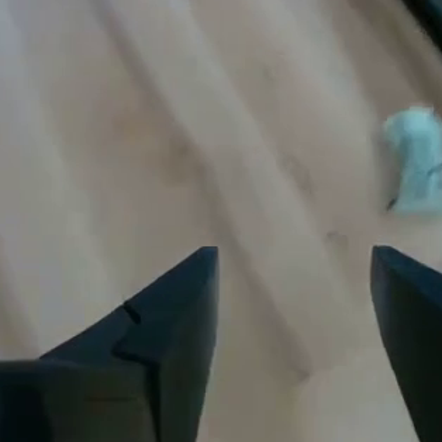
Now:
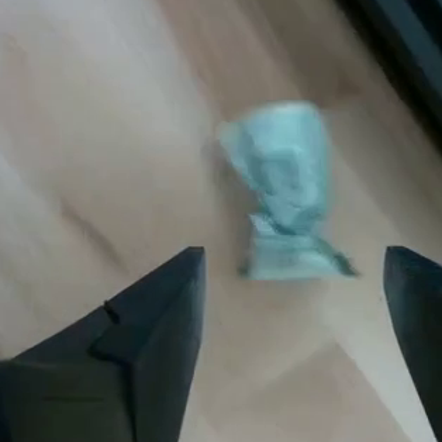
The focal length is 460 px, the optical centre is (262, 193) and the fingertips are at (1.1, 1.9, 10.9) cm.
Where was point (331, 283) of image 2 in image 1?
out of view
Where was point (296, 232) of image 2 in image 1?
[428, 177]
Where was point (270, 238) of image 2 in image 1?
[413, 180]
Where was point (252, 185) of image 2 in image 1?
[401, 154]
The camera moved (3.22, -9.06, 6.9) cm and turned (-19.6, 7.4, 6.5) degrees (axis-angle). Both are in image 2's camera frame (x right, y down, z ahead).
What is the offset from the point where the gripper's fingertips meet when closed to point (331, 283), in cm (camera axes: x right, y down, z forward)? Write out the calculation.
In image 1: out of view, so can't triangulate
Depth by eye ~ 13.0 cm
Right of the camera = (x - centre x) * depth / focal length = (331 - 262) * 13.0 / 460 = 1.9 cm
Down from the camera = (y - centre y) * depth / focal length = (283 - 193) * 13.0 / 460 = 2.5 cm
Offset = (right, down, depth) - fingertips = (1.9, 2.5, 13.0) - (1.1, 1.9, 10.9) = (0.8, 0.6, 2.1) cm
If I closed now, would that point be between the fingertips? no
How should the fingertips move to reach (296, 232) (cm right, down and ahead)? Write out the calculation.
In image 1: (428, 177)
Lens distortion: small
With the camera's turn undone = (428, 177) rotated by (19.6, -7.4, -6.5) degrees = (361, -2)
Shift in y = -2 - 232 = -234 px
Pixels from centre = -2 - 193 = -195 px
Depth = (focal length * move down - pixels from centre * move ahead) / shift = (460 * (-9.06) - (-195) * 6.9) / (-234) = (-4167.6 - (-1345.5)) / (-234) = -2822.1 / (-234) = 12.1 cm
Right of the camera = (x - centre x) * depth / focal length = (296 - 262) * 12.1 / 460 = 0.9 cm
Down from the camera = (y - centre y) * depth / focal length = (232 - 193) * 12.1 / 460 = 1.0 cm
Offset = (right, down, depth) - fingertips = (0.9, 1.0, 12.1) - (1.1, 1.9, 10.9) = (-0.2, -0.9, 1.2) cm
If I closed now, would that point be between the fingertips? maybe
